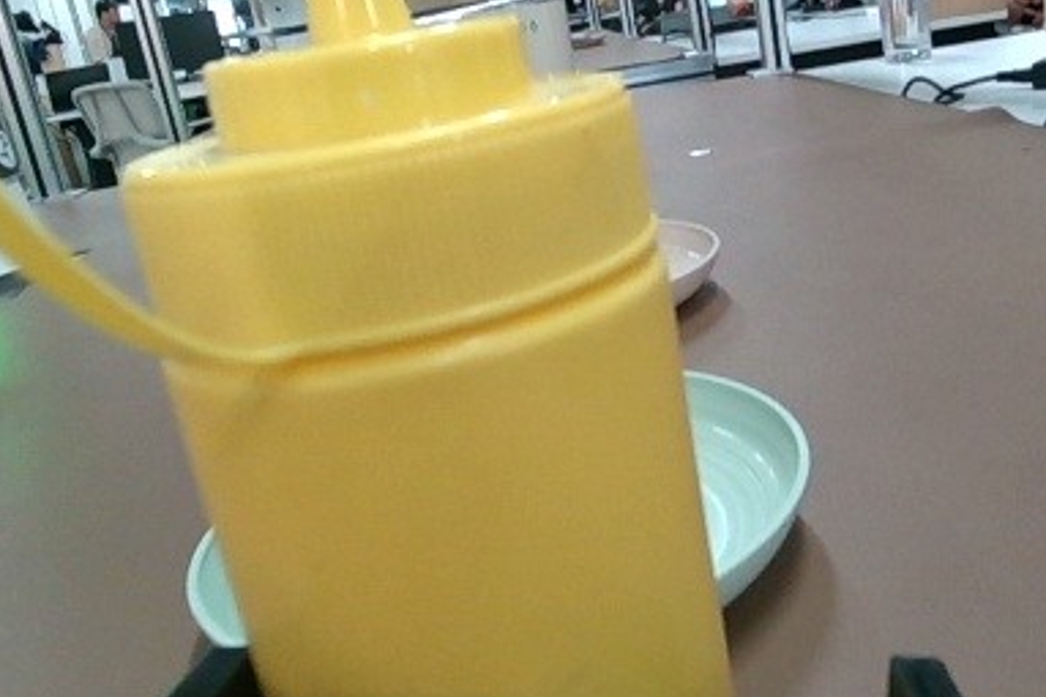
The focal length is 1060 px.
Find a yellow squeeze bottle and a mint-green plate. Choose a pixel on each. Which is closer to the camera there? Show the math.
Yellow squeeze bottle: pixel (451, 496), depth ≈ 10.9 cm
Mint-green plate: pixel (749, 441), depth ≈ 37.5 cm
Depths: 10.9 < 37.5
Closer to the camera: yellow squeeze bottle
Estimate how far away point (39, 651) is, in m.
0.341
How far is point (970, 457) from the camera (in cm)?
37.2
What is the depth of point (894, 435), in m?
0.399
